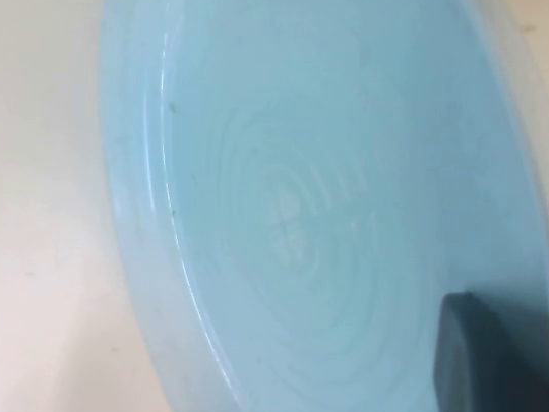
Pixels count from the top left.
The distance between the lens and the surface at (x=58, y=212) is 32.9 centimeters.
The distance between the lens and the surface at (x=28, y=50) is 34.8 centimeters.
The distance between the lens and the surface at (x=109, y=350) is 30.4 centimeters.
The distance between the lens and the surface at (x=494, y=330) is 9.7 centimeters.
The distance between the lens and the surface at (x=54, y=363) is 32.5 centimeters.
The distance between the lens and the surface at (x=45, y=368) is 32.9 centimeters.
